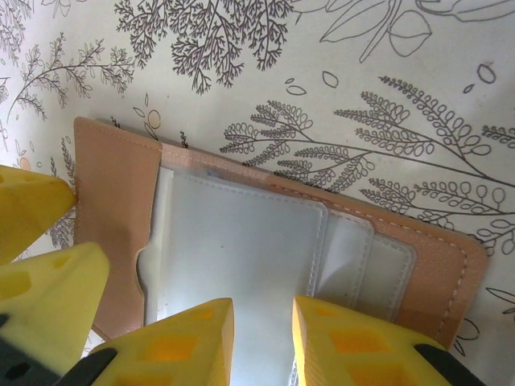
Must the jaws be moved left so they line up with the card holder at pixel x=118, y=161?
yes

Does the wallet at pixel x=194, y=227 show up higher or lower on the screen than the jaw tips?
higher

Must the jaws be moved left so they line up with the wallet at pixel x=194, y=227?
yes

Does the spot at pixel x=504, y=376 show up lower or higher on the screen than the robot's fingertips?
lower

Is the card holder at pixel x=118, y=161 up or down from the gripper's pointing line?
up

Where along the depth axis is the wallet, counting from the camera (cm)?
11.6 centimetres

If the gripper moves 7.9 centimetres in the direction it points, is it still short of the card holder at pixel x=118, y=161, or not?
no

